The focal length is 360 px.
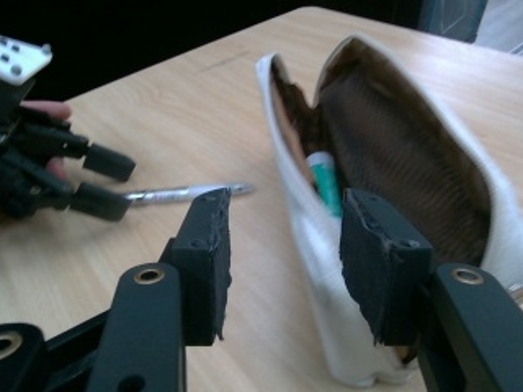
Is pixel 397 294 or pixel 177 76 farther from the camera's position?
pixel 177 76

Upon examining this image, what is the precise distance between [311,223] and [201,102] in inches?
12.59

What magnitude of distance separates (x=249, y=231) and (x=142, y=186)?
11.3 centimetres

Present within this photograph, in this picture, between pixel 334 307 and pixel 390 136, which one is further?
pixel 390 136

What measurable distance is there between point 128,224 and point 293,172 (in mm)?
186

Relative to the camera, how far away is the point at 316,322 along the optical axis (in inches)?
8.40

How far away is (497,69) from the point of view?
0.41 m

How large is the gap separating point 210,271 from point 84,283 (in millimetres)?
215

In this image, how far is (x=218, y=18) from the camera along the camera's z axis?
3.544ft

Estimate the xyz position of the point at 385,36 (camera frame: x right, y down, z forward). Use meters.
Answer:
(0.175, -0.226, 0.504)

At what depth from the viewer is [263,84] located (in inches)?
8.25

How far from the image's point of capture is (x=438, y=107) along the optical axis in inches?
6.43

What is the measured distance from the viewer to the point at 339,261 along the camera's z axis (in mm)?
127

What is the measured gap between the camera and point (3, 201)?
0.765ft

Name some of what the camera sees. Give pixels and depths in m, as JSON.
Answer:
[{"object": "pen", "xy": [182, 193], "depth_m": 0.299}, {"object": "green cap", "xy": [326, 185], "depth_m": 0.256}]

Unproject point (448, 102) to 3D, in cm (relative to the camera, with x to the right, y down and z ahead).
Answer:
(19.5, -9.8, 37.0)

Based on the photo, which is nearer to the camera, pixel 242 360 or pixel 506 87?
pixel 242 360

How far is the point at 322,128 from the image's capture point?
0.949 ft
